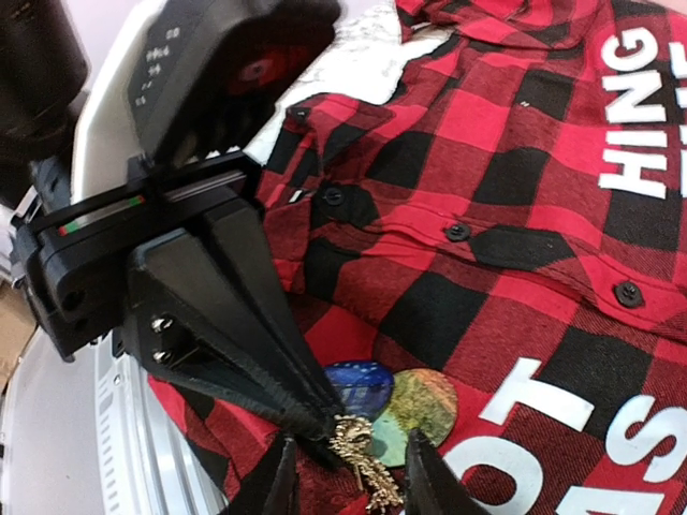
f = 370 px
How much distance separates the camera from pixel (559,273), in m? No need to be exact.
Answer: 0.13
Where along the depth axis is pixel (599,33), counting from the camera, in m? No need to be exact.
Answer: 0.17
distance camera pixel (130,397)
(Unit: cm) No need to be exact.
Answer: 27
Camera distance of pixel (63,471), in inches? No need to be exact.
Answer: 10
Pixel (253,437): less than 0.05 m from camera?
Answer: no
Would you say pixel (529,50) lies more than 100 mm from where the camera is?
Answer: yes
